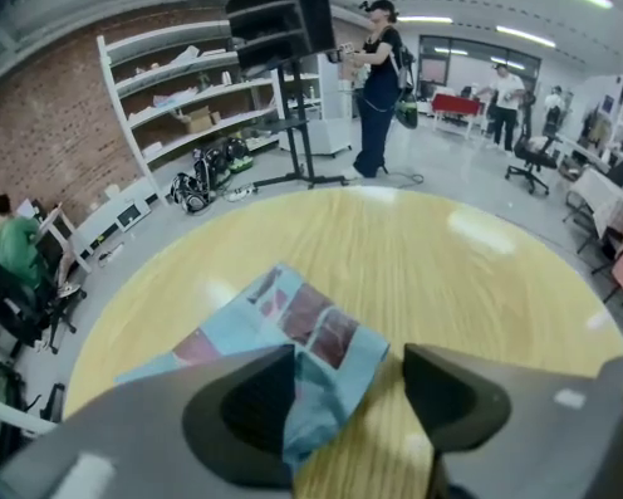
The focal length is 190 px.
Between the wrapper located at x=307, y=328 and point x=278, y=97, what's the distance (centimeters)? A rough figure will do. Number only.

323

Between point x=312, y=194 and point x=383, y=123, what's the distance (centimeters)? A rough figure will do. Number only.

156

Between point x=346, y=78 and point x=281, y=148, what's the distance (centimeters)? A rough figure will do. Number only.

265

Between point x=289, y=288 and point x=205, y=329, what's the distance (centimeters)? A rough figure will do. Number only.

7

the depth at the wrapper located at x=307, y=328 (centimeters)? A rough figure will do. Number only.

11

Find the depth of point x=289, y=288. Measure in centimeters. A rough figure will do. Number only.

13

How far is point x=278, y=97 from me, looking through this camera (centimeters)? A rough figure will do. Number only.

236

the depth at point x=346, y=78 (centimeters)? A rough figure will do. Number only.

333

